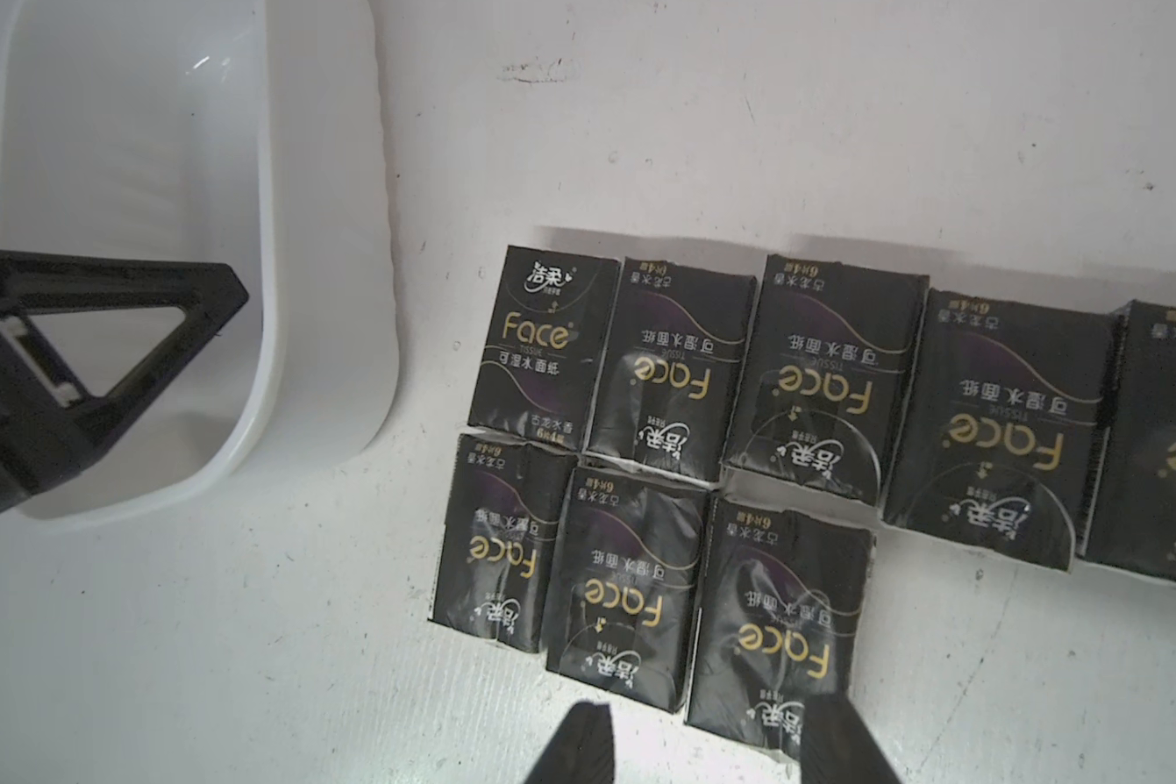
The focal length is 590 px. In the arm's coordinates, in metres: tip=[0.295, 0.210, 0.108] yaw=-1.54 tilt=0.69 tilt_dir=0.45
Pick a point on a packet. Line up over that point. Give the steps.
Packet: at (1008, 383)
Going straight down, the gripper lands at: (758, 616)
Error right in the image: about 0.065 m
Error up in the image: about 0.058 m
Image right, in the arm's axes = (cos(yaw), sin(yaw)) = (cos(-1.54), sin(-1.54)) = (0.031, -1.000)
Image up, in the arm's axes = (-sin(yaw), cos(yaw)) = (1.000, 0.031)
Move = error right * image right + error up * image up = 0.065 * (0.031, -1.000) + 0.058 * (1.000, 0.031) = (0.060, -0.063) m
Goal = tip + move = (0.295, 0.210) + (0.060, -0.063) = (0.355, 0.147) m
Length of the move = sqrt(0.060^2 + (-0.063)^2) = 0.087 m
Lined up already (within 0.02 m)? 0.087 >= 0.02, so no
